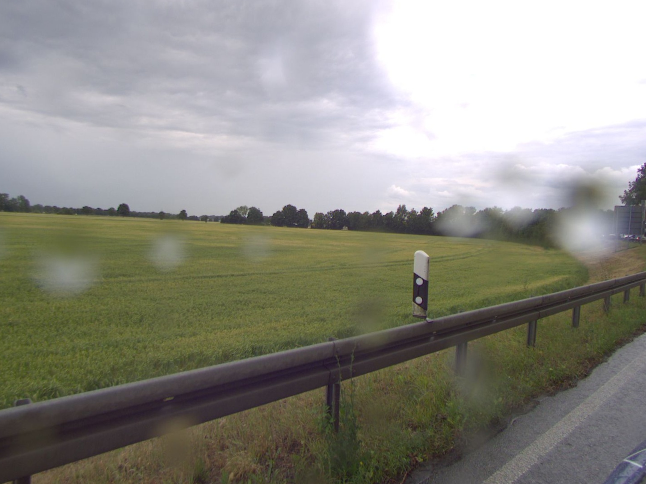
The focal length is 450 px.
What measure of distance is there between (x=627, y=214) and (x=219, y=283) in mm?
78918

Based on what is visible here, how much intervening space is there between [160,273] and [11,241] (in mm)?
25170

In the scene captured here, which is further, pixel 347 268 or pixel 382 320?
pixel 347 268

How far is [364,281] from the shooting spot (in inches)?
940

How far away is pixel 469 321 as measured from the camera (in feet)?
51.5

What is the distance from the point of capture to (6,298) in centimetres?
1336

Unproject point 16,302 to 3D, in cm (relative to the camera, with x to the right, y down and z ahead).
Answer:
(-920, 176, 1265)

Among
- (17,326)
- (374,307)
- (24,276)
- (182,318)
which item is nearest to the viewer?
(17,326)

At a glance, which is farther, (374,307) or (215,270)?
(215,270)

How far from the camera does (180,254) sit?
34619 mm

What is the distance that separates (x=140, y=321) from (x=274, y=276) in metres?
12.2

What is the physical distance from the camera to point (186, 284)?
63.1 feet

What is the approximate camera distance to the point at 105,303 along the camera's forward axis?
44.6ft

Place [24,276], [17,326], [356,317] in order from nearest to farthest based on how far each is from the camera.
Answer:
[17,326] → [356,317] → [24,276]

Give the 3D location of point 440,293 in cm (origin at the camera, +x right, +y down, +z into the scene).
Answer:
(509, 217, 2013)

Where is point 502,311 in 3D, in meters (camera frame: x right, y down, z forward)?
(6.68, 2.52, 17.63)

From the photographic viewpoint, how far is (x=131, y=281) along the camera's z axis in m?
19.1

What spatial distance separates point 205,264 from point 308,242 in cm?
4201

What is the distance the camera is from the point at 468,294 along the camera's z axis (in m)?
20.5

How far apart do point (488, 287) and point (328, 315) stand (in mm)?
13427

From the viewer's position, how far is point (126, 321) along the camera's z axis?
38.3 ft

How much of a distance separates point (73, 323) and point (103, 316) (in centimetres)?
96

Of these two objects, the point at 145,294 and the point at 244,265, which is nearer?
the point at 145,294
